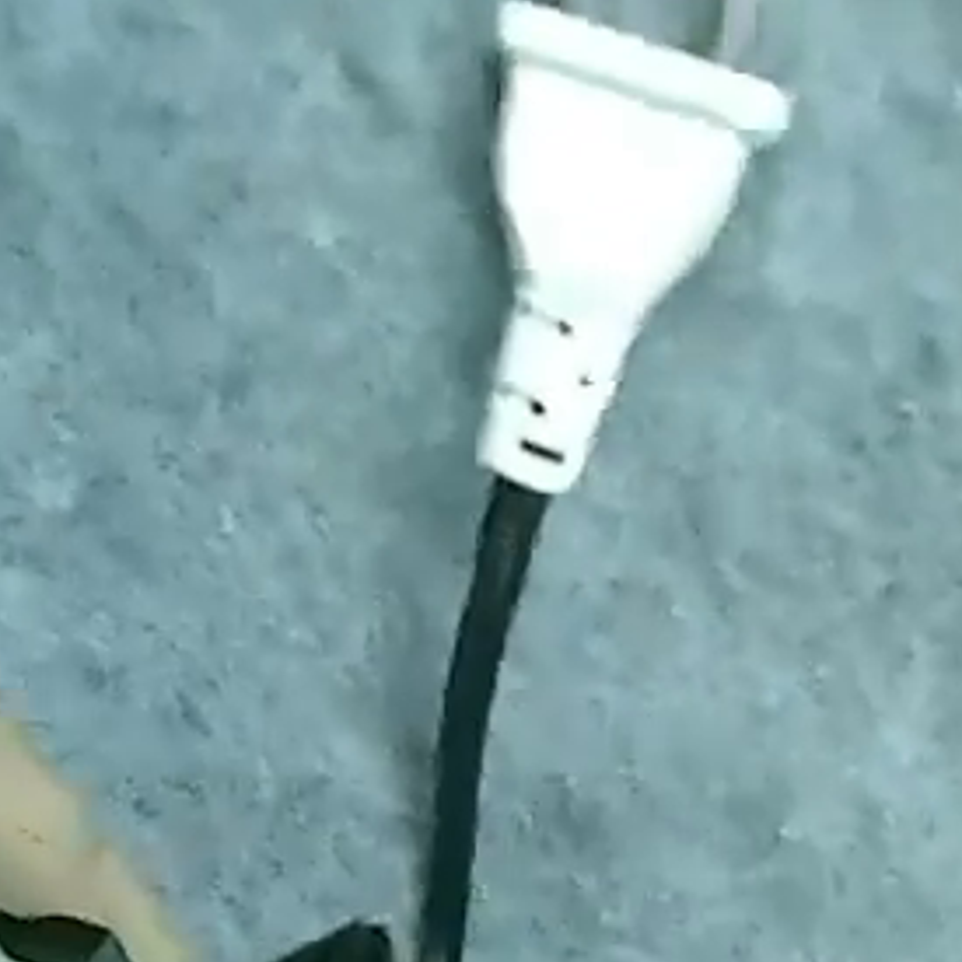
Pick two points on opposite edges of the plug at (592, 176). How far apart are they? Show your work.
Actual span ≈ 2.1 cm
Edge pixels: (495, 173), (740, 183)
Apparent span = √((740 - 495)² + (183 - 173)²) = 245 px
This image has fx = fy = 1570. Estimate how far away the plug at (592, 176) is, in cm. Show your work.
Distance = focal length · actual span / apparent span = 1570 · 2.1 / 245 = 13.5 cm
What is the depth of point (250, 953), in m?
0.205
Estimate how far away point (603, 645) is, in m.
0.165
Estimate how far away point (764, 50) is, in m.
0.132
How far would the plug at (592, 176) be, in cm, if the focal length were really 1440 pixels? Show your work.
Distance = focal length · actual span / apparent span = 1440 · 2.1 / 245 = 12.3 cm
